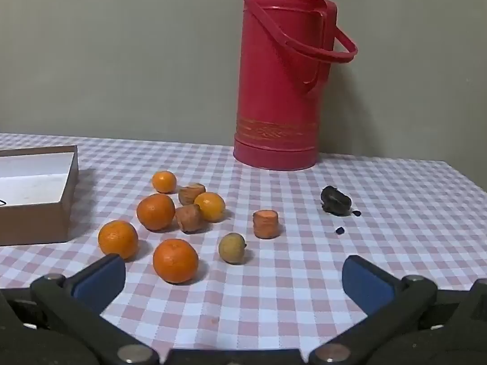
If someone pokes the left side of the small yellow-green fruit at [232, 247] from the camera's perspective, does it slide closer or farther with respect to the dark shrivelled fruit at [335, 201]? -> closer
If the photo were rotated 180 degrees, which side of the small yellow-green fruit at [232, 247] would the dark shrivelled fruit at [335, 201] be on, right or left? -> left
With x increasing rightward, is the step dx from the box at [60, 205] to the image centre positive? -> yes
In a depth visualization where nearer surfaces are drawn brighter, which would appear brighter, the tall red thermos or the small yellow-green fruit at [232, 247]? -> the small yellow-green fruit
